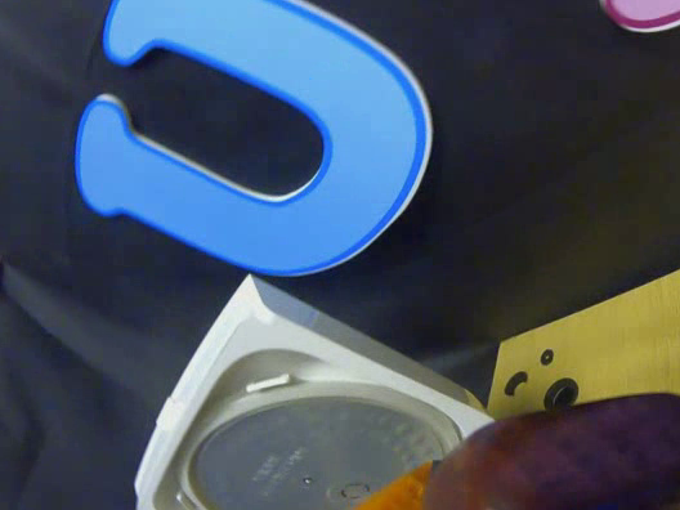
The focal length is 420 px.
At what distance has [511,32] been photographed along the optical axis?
19.2 cm

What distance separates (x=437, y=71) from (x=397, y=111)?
39 millimetres

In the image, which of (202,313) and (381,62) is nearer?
(381,62)

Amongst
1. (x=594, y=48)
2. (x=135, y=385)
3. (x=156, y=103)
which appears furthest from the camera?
(x=135, y=385)

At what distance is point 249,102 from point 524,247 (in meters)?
0.263

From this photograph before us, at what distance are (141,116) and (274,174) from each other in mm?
120

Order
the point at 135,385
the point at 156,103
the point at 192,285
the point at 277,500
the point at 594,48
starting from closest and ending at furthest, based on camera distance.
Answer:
the point at 594,48, the point at 277,500, the point at 156,103, the point at 192,285, the point at 135,385

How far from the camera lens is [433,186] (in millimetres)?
298

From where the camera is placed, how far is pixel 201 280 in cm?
39.3

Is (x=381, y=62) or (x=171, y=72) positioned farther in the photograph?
(x=171, y=72)

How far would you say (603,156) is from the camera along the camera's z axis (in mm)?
244

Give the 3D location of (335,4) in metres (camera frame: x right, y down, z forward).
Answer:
(-0.015, -0.165, 0.202)

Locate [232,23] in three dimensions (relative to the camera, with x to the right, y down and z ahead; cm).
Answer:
(-8.0, -16.4, 22.1)

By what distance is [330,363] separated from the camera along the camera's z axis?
0.197m

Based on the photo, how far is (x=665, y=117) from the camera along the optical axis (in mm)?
202

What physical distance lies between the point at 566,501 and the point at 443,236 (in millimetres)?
305

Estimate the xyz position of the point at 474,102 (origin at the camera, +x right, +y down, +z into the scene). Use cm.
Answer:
(7.8, -11.1, 23.6)

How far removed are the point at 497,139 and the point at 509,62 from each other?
0.213ft

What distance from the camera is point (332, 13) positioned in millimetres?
207

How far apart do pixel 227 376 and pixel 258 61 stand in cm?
21.0

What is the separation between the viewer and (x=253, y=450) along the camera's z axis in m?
0.222

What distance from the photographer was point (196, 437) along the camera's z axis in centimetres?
21.1

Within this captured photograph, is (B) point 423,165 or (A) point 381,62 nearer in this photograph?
(A) point 381,62
